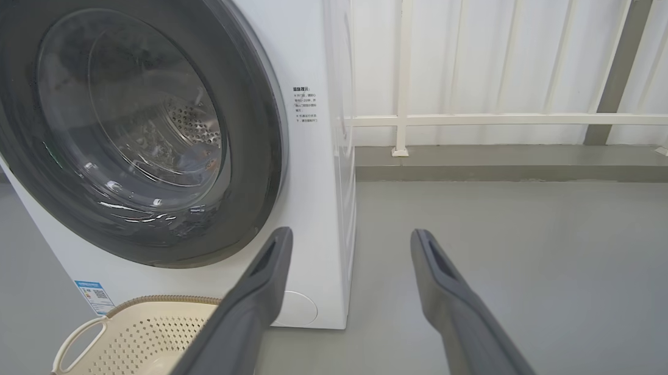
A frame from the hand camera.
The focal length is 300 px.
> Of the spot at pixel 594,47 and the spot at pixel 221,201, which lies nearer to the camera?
the spot at pixel 221,201
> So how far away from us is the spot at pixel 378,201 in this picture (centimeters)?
109.0 cm
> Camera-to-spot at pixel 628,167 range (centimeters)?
108.8 cm
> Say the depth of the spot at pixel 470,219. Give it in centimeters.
95.9 cm
